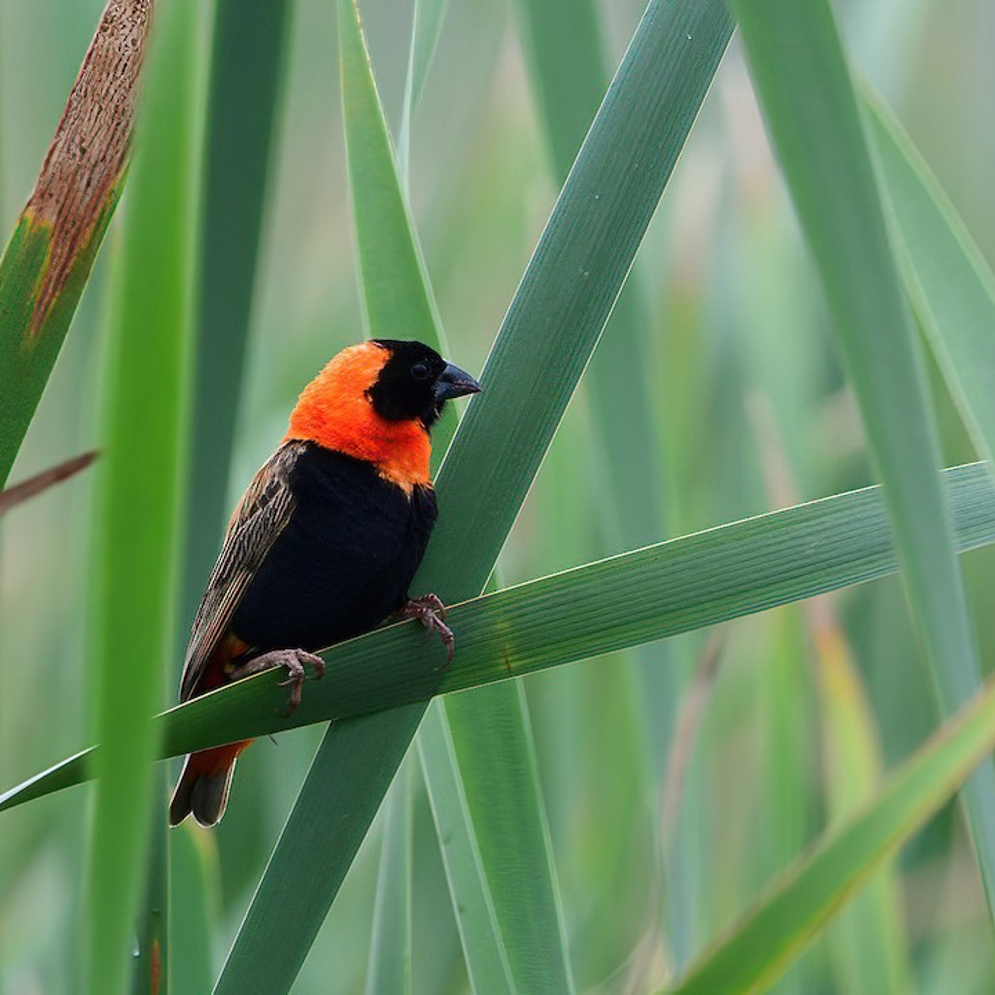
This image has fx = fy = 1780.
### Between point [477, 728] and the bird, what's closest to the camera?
Looks like point [477, 728].

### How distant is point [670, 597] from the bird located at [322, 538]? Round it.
Just about 13 centimeters.

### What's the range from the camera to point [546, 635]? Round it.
The camera is 28 centimeters from point [546, 635].

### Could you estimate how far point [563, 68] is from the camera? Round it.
Somewhere near 31 centimeters.

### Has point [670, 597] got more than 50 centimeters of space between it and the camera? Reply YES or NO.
NO

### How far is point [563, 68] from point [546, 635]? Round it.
~10 centimeters

